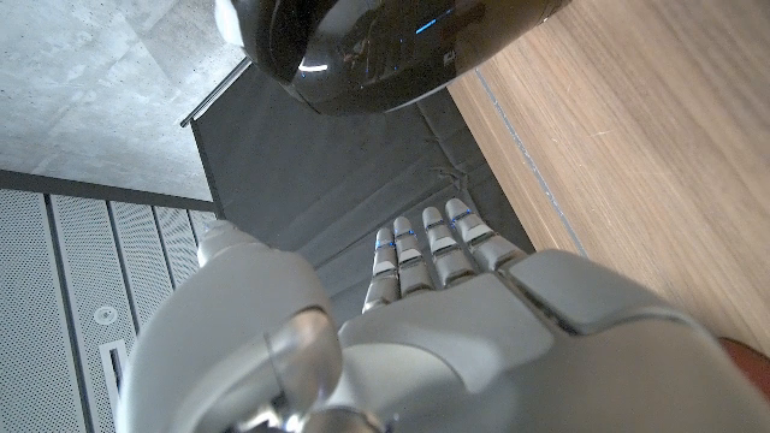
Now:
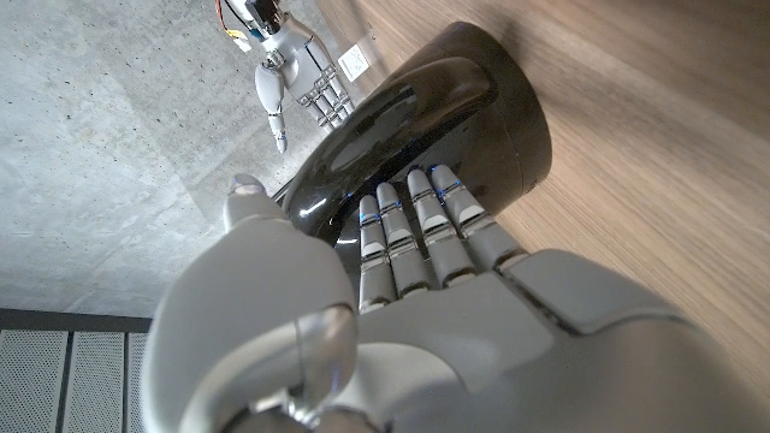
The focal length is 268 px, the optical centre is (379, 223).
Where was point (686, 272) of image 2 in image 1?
[684, 84]
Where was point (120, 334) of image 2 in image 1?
[101, 203]
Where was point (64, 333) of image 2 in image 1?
[39, 195]
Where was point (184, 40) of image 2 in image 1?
out of view
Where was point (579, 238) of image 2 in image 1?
[576, 77]
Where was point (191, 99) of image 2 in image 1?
out of view
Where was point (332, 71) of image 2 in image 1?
out of view
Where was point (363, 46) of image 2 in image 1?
out of view
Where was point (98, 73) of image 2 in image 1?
out of view
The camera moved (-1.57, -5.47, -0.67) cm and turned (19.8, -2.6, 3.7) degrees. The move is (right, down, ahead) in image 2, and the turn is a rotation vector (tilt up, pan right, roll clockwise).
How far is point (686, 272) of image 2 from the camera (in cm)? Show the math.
Match in image 1: (684, 84)
Lens distortion: small, but non-square pixels can throw off triangulation
Depth ≈ 16.0 cm
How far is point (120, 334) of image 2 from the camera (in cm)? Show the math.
Match in image 1: (101, 203)
Lens distortion: small, but non-square pixels can throw off triangulation
Depth ≈ 127.9 cm
